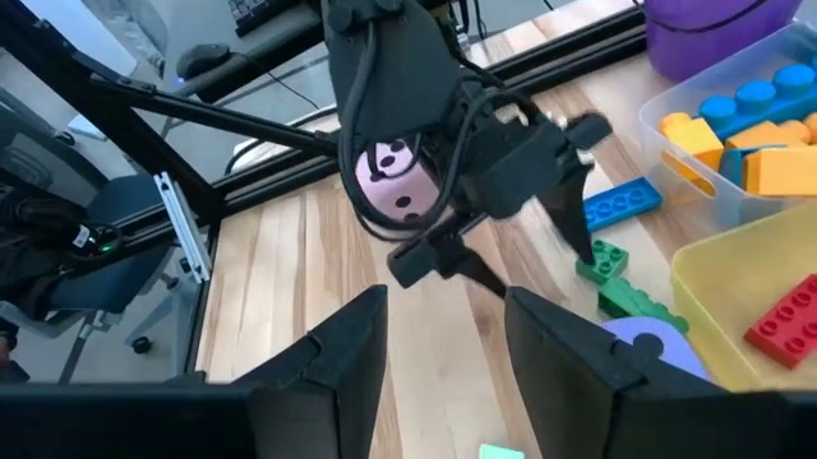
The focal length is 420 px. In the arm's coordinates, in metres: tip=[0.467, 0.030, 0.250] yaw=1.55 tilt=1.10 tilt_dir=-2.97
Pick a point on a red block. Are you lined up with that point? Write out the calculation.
Red block: pixel (781, 333)
Spot straight below the gripper: below the image
Gap right in the image ≈ 0.171 m
Gap up in the image ≈ 0.075 m
Image right, in the arm's axes = (cos(yaw), sin(yaw)) = (cos(1.55), sin(1.55)) = (0.021, 1.000)
Image up, in the arm's axes = (-sin(yaw), cos(yaw)) = (-1.000, 0.021)
Move = gap right * image right + gap up * image up = 0.171 * (0.021, 1.000) + 0.075 * (-1.000, 0.021) = (-0.071, 0.173) m
Target = tip + move = (0.467, 0.030) + (-0.071, 0.173) = (0.396, 0.203) m
Distance to move = sqrt((-0.071)^2 + 0.173^2) = 0.187 m
Lined up (within 0.02 m)? 0.187 >= 0.02, so no
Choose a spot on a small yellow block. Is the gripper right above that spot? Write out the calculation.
Small yellow block: pixel (781, 170)
Spot straight below the gripper: below the image
Gap right in the image ≈ 0.189 m
Gap up in the image ≈ 0.150 m
Image right, in the arm's axes = (cos(yaw), sin(yaw)) = (cos(1.55), sin(1.55)) = (0.021, 1.000)
Image up, in the arm's axes = (-sin(yaw), cos(yaw)) = (-1.000, 0.021)
Move = gap right * image right + gap up * image up = 0.189 * (0.021, 1.000) + 0.150 * (-1.000, 0.021) = (-0.146, 0.192) m
Target = tip + move = (0.467, 0.030) + (-0.146, 0.192) = (0.321, 0.222) m
Distance to move = sqrt((-0.146)^2 + 0.192^2) = 0.241 m
Lined up (within 0.02 m)? 0.241 >= 0.02, so no
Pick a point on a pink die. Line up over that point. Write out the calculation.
Pink die: pixel (401, 196)
Spot straight below the gripper: below the image
Gap right in the image ≈ -0.093 m
Gap up in the image ≈ 0.253 m
Image right, in the arm's axes = (cos(yaw), sin(yaw)) = (cos(1.55), sin(1.55)) = (0.021, 1.000)
Image up, in the arm's axes = (-sin(yaw), cos(yaw)) = (-1.000, 0.021)
Move = gap right * image right + gap up * image up = -0.093 * (0.021, 1.000) + 0.253 * (-1.000, 0.021) = (-0.255, -0.088) m
Target = tip + move = (0.467, 0.030) + (-0.255, -0.088) = (0.212, -0.058) m
Distance to move = sqrt((-0.255)^2 + (-0.088)^2) = 0.270 m
Lined up already (within 0.02 m)? 0.270 >= 0.02, so no
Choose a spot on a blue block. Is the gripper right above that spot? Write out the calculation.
Blue block: pixel (628, 199)
Spot straight below the gripper: below the image
Gap right in the image ≈ 0.120 m
Gap up in the image ≈ 0.223 m
Image right, in the arm's axes = (cos(yaw), sin(yaw)) = (cos(1.55), sin(1.55)) = (0.021, 1.000)
Image up, in the arm's axes = (-sin(yaw), cos(yaw)) = (-1.000, 0.021)
Move = gap right * image right + gap up * image up = 0.120 * (0.021, 1.000) + 0.223 * (-1.000, 0.021) = (-0.220, 0.125) m
Target = tip + move = (0.467, 0.030) + (-0.220, 0.125) = (0.247, 0.155) m
Distance to move = sqrt((-0.220)^2 + 0.125^2) = 0.253 m
Lined up (within 0.02 m)? 0.253 >= 0.02, so no
